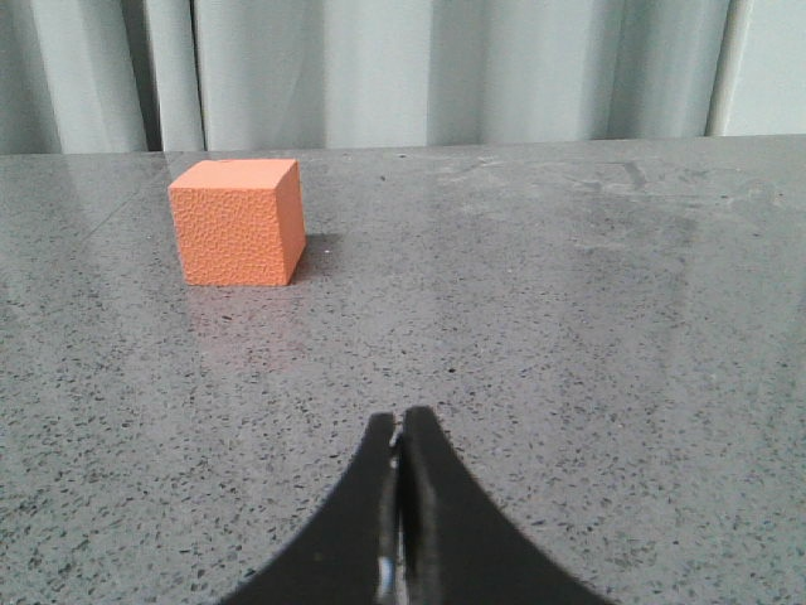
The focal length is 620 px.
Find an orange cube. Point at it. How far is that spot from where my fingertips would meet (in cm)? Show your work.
Where the fingertips would meet: at (414, 458), depth ≈ 11.7 cm
Orange cube: at (237, 222), depth ≈ 34.5 cm
Ahead = object depth − fingertip depth = 34.5 − 11.7 = 22.8 cm
Right of the fingertips ≈ -9.3 cm
Down from the fingertips ≈ -6.8 cm
Distance = √(ahead² + right² + down²) = √(22.8² + (-9.3)² + (-6.8)²) = 25.5 cm
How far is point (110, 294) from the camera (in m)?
0.355
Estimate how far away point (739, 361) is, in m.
0.284
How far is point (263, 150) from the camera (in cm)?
65.4
